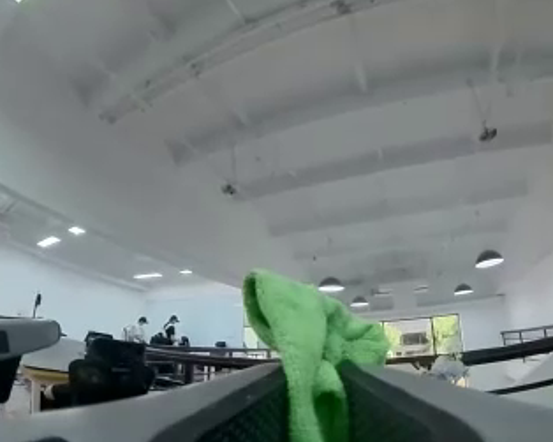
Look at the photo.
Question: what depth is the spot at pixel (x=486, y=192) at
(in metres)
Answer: about 4.16 metres

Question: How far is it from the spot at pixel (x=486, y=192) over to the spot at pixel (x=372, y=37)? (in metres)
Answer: about 3.92 metres

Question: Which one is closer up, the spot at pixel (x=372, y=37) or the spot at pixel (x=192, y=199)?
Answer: the spot at pixel (x=372, y=37)

